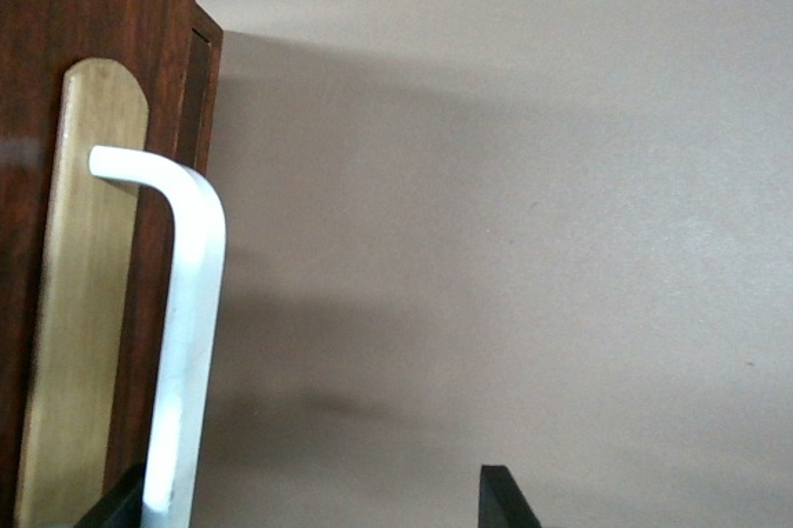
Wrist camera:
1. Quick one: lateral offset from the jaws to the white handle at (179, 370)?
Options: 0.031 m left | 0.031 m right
0.031 m left
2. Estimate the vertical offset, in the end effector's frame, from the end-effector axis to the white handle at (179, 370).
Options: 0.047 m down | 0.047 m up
0.047 m up
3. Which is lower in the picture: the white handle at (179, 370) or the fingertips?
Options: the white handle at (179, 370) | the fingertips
the fingertips
